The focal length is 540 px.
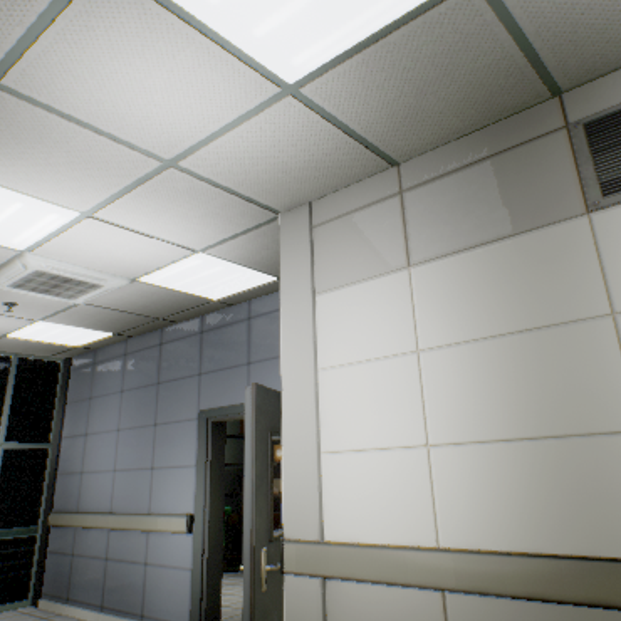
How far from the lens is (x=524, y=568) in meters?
2.41

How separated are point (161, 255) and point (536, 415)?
129 inches

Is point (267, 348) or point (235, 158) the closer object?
point (235, 158)

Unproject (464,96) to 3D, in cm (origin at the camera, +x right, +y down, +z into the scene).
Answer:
(80, -112, 267)

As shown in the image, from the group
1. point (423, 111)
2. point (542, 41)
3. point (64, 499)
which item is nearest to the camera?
point (542, 41)

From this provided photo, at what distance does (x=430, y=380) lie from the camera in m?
2.92

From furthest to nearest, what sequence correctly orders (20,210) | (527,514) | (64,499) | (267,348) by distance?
(64,499) → (267,348) → (20,210) → (527,514)

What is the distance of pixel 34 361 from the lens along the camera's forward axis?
8229mm

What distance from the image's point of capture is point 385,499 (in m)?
2.98

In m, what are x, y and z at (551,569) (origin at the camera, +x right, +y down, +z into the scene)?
(1.01, 1.07, 2.34)

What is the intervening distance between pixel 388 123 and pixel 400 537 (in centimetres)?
220

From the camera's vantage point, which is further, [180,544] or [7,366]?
[7,366]

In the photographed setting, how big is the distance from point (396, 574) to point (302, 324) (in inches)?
60.0

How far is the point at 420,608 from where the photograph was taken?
275 cm

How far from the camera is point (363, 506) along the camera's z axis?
307 centimetres

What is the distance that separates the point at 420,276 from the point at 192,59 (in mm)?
1664

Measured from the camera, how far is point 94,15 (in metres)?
2.12

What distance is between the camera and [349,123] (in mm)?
2870

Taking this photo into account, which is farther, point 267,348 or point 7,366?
point 7,366

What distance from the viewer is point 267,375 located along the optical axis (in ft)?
18.2

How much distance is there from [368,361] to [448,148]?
1.35 meters

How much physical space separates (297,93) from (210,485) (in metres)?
4.40

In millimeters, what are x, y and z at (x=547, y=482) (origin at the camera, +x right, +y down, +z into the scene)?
(1062, 754, 2448)
